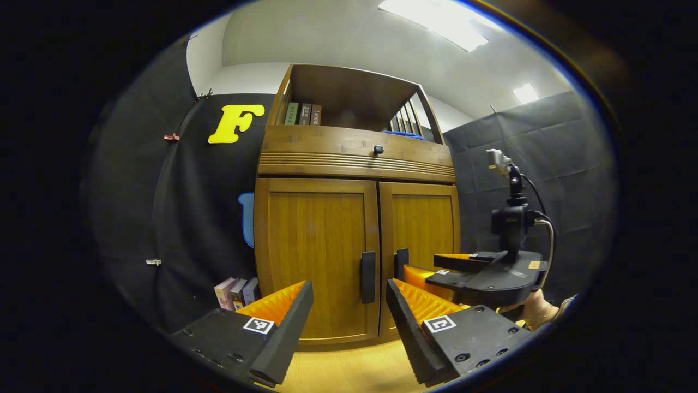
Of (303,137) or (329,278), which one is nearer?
(329,278)

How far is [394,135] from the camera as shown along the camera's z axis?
0.47 metres

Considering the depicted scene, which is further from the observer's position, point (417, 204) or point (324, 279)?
point (417, 204)

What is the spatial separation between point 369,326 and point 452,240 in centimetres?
38.5

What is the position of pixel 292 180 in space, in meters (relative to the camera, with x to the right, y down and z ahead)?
(-0.120, -0.047, 0.375)

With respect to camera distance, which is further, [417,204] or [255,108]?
[255,108]

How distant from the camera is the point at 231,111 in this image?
0.75 meters

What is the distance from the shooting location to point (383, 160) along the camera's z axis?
43.9cm

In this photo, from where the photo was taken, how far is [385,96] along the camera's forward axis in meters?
0.72

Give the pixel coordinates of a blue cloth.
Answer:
[401, 134]

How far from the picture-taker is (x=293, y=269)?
13.57 inches

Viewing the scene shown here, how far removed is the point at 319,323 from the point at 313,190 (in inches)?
15.32

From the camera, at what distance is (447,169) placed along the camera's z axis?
0.49m

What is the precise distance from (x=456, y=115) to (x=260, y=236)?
8.383 feet

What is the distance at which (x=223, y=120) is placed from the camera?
0.72m

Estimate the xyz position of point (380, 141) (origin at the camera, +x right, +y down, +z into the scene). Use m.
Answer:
(0.095, -0.179, 0.452)

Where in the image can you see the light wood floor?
[349,371]

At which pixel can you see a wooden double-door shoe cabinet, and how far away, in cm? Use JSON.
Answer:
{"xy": [354, 164], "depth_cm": 41.8}

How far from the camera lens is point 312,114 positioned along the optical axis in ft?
2.19

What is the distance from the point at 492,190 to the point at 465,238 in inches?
18.60
